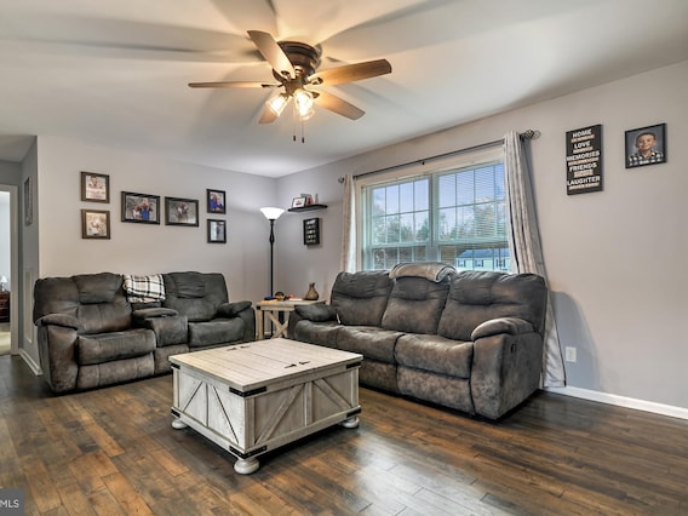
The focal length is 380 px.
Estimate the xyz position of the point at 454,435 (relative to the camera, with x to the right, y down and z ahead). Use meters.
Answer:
(0.69, 1.11, 2.41)

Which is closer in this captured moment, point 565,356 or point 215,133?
point 565,356

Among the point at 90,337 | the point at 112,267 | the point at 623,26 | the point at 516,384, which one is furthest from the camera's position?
the point at 112,267

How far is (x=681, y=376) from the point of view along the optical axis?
2718mm

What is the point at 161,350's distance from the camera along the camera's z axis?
3.73 metres

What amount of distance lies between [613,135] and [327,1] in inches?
94.6

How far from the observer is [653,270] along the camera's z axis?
2827 millimetres

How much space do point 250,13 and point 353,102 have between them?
4.41 feet

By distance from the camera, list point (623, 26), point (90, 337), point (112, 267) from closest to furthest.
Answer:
point (623, 26)
point (90, 337)
point (112, 267)

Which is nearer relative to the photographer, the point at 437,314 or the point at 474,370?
the point at 474,370

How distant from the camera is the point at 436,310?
353cm

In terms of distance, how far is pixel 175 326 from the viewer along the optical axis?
151 inches

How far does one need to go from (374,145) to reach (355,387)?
9.42ft

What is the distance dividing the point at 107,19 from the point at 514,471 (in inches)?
127

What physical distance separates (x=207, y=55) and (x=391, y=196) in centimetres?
262

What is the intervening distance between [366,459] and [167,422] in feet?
4.66

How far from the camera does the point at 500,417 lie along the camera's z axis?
2.67 meters

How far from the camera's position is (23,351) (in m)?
4.52

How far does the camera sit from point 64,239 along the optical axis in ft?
12.9

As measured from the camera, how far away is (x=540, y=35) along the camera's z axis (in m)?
2.34

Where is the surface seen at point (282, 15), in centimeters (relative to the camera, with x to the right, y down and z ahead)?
(-34, -132, 207)

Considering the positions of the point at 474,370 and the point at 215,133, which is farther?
the point at 215,133

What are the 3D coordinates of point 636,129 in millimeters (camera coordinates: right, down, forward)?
(2142, -947, 2897)
